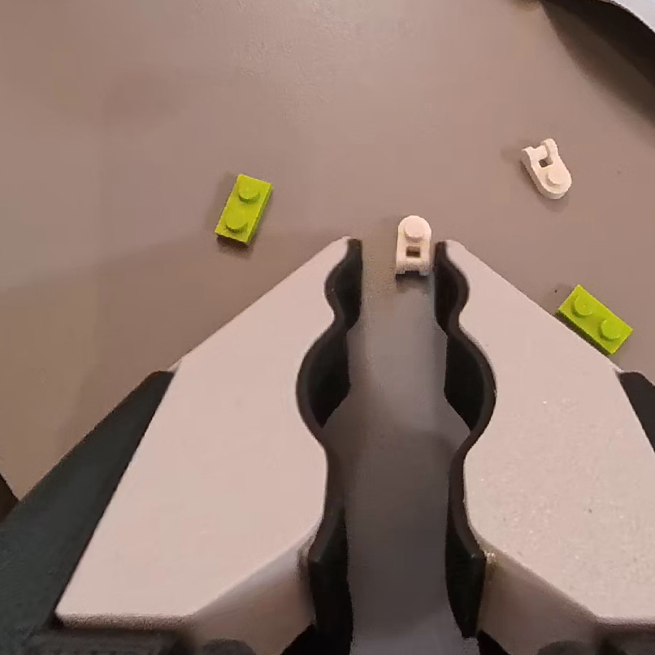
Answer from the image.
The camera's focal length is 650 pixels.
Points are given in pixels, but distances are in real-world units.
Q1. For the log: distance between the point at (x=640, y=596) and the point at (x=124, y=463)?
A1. 61mm.

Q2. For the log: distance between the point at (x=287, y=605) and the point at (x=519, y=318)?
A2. 57mm.

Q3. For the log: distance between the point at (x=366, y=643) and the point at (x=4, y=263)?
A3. 117mm.

